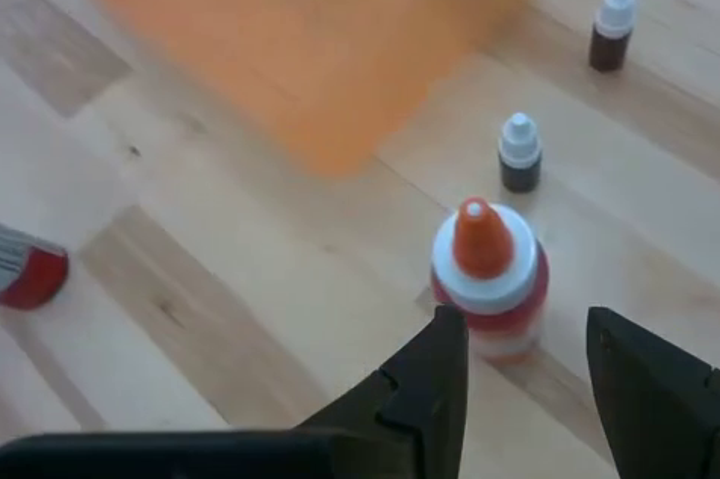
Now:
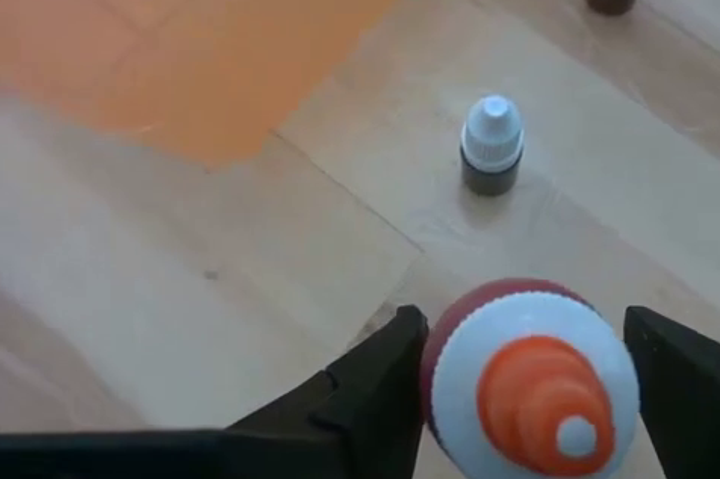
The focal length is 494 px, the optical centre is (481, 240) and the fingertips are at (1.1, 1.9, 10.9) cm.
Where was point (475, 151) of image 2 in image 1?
[508, 152]
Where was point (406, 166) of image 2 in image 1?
[462, 175]
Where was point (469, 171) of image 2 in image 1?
[506, 171]
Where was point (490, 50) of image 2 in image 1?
[521, 98]
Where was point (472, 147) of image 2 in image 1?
[506, 149]
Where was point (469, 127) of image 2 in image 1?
[503, 136]
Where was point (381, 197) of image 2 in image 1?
[445, 196]
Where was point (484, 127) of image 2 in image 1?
[513, 133]
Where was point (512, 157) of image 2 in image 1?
[534, 156]
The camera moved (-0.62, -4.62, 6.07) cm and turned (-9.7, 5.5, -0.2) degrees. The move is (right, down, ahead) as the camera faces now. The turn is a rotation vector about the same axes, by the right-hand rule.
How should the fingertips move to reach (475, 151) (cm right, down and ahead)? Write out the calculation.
Same point in image 1: (508, 152)
Lens distortion: small
Without the rotation = (508, 152) rotated by (9.7, -5.5, 0.2) degrees = (461, 62)
Shift in y = 62 − 151 = -89 px
Pixels from centre = 62 − 240 = -178 px
Depth = (focal length × move down − pixels from centre × move ahead) / shift = (494 × (-4.62) − (-178) × 6.07) / (-89) = (-2282.28 − (-1080.46)) / (-89) = -1201.82 / (-89) = 13.5 cm
Right of the camera = (x − centre x) × depth / focal length = (475 − 481) × 13.5 / 494 = -0.2 cm
Down from the camera = (y − centre y) × depth / focal length = (151 − 240) × 13.5 / 494 = -2.4 cm
Offset = (right, down, depth) − fingertips = (-0.2, -2.4, 13.5) − (1.1, 1.9, 10.9) = (-1.3, -4.3, 2.6) cm
Between the fingers? no
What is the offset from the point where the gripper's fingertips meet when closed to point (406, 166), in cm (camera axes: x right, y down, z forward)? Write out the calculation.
Same point in image 1: (462, 175)
Lens distortion: small
Without the rotation = (462, 175) rotated by (9.7, -5.5, 0.2) degrees = (413, 86)
Shift in y = 86 − 166 = -80 px
Pixels from centre = 86 − 240 = -154 px
Depth = (focal length × move down − pixels from centre × move ahead) / shift = (494 × (-4.62) − (-154) × 6.07) / (-80) = (-2282.28 − (-934.78)) / (-80) = -1347.5 / (-80) = 16.8 cm
Right of the camera = (x − centre x) × depth / focal length = (406 − 481) × 16.8 / 494 = -2.6 cm
Down from the camera = (y − centre y) × depth / focal length = (166 − 240) × 16.8 / 494 = -2.5 cm
Offset = (right, down, depth) − fingertips = (-2.6, -2.5, 16.8) − (1.1, 1.9, 10.9) = (-3.7, -4.4, 5.9) cm
Between the fingers? no
